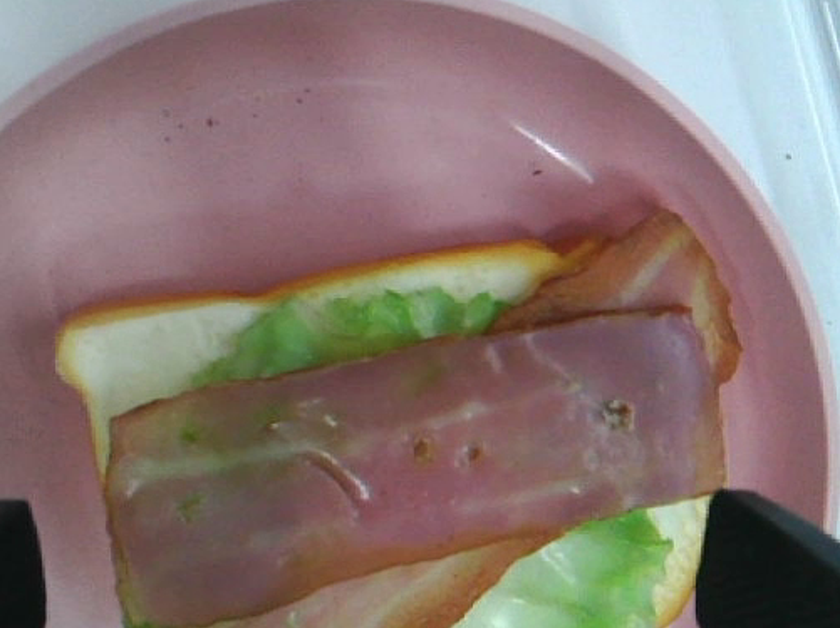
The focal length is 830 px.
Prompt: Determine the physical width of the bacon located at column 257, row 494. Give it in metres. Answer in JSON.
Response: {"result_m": 0.043}

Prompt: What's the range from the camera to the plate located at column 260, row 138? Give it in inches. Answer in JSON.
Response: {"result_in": 6.8}

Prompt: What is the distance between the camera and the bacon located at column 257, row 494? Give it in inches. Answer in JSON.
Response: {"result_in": 6.1}

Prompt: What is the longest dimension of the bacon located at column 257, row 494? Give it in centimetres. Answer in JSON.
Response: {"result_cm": 12.6}

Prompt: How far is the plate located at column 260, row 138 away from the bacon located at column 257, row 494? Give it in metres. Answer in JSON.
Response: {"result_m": 0.073}

